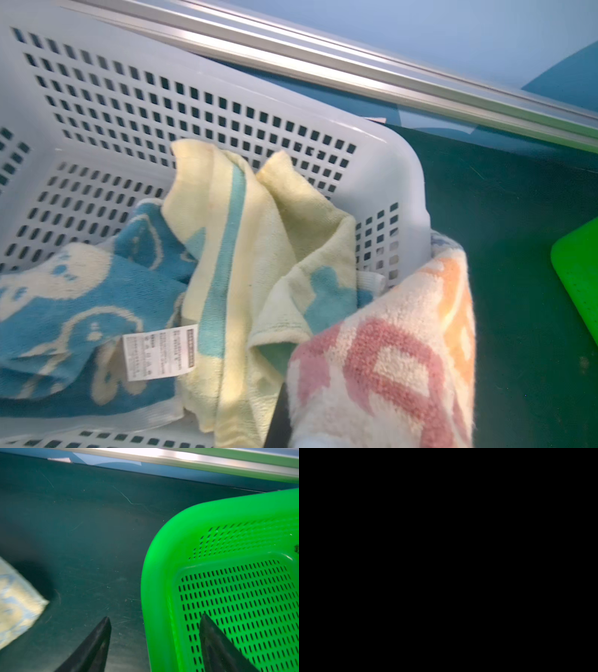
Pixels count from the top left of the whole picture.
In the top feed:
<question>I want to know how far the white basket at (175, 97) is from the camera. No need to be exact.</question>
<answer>Approximately 7 inches.</answer>
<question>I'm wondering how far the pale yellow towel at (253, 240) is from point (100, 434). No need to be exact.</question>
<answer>Approximately 6 inches.</answer>
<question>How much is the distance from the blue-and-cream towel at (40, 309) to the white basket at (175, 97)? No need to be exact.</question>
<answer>Approximately 6 inches.</answer>
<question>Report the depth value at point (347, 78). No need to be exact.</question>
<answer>Approximately 11 inches.</answer>
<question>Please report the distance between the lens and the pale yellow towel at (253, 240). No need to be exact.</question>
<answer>Approximately 8 inches.</answer>
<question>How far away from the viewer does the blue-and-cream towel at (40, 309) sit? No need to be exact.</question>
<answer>Approximately 5 inches.</answer>
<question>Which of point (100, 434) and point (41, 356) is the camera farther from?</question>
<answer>Point (100, 434).</answer>
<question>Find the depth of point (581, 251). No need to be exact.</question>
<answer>Approximately 12 inches.</answer>
